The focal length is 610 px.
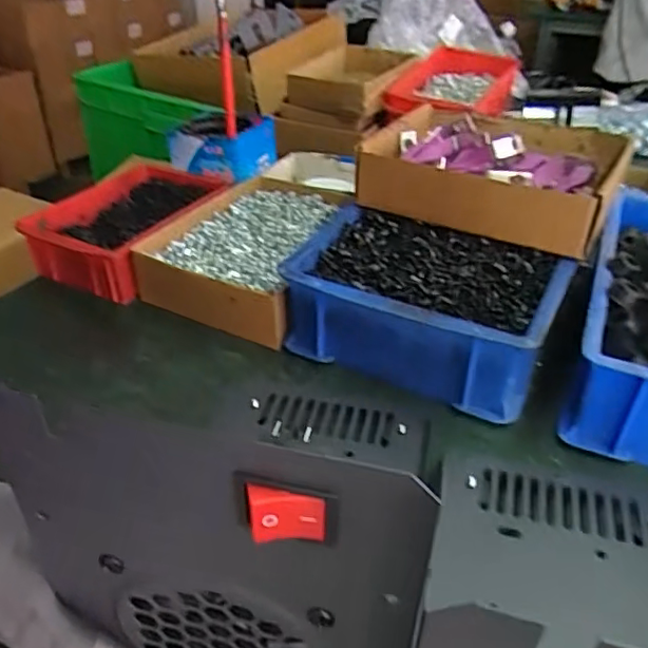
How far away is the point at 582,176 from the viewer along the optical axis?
567mm

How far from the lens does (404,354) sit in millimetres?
464

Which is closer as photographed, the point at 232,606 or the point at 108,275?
the point at 232,606

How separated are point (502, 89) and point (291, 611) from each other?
0.884 m

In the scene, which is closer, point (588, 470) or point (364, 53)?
point (588, 470)

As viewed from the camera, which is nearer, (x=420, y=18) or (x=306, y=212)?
(x=306, y=212)

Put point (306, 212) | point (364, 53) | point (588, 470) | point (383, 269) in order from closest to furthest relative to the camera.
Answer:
point (588, 470)
point (383, 269)
point (306, 212)
point (364, 53)

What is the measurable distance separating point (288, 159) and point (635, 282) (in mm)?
474

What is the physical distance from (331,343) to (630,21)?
5.365 ft

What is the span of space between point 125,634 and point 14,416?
0.823ft

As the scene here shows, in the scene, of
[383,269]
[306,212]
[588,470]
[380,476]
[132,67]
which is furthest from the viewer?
[132,67]

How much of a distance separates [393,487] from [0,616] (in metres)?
0.190

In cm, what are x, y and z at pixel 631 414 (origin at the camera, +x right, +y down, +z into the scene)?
(20.5, 6.0, 40.7)

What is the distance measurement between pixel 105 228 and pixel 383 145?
0.311 metres

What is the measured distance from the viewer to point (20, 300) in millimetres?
607

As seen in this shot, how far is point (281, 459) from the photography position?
0.173 m

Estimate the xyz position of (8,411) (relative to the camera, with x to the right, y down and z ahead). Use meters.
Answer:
(-0.239, 0.066, 0.463)

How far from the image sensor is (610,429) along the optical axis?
422 mm

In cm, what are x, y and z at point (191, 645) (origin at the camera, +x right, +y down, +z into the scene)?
(-5.5, 13.4, 25.5)

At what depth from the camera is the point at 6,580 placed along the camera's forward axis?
0.827 feet

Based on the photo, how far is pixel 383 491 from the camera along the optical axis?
16.9cm

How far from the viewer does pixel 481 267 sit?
1.677ft

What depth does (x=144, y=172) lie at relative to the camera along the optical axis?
2.537ft
